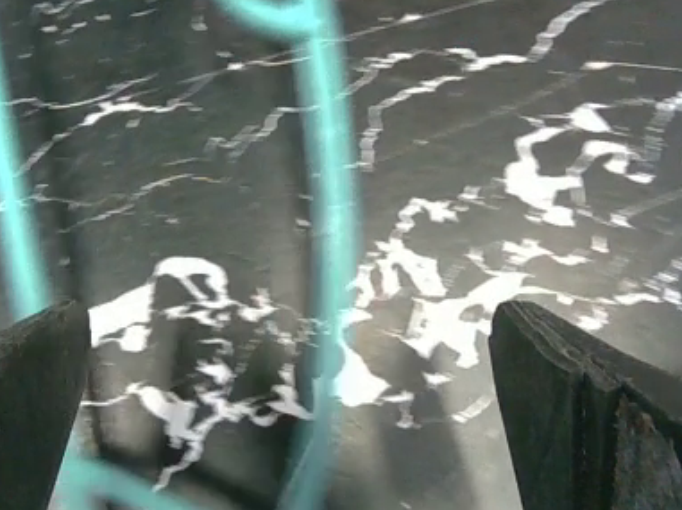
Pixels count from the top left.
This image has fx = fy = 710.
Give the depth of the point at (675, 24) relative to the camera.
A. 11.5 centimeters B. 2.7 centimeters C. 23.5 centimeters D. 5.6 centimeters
C
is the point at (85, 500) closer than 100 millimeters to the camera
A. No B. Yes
A
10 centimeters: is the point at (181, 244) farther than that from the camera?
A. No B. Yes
B
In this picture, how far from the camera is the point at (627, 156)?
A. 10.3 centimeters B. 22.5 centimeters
B
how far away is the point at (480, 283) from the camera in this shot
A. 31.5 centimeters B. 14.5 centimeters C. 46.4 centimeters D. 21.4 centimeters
D
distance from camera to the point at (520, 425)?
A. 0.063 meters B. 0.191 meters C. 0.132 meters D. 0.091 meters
C
